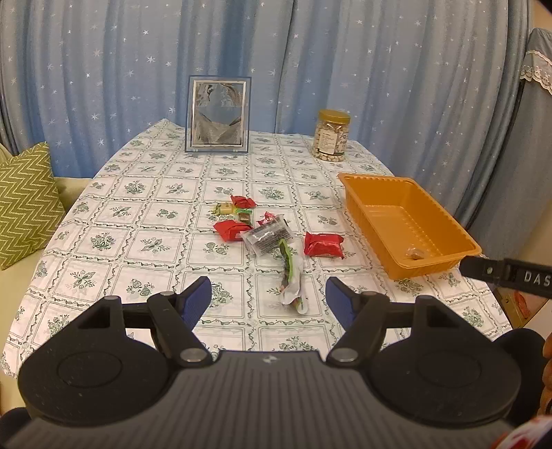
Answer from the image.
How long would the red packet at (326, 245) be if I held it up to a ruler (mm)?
56 mm
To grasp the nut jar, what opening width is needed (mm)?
96 mm
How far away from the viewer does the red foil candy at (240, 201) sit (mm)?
483 mm
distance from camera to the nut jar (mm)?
681 mm
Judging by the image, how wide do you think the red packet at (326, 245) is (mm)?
36 mm
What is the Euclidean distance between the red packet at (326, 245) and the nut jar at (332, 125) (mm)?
431 mm
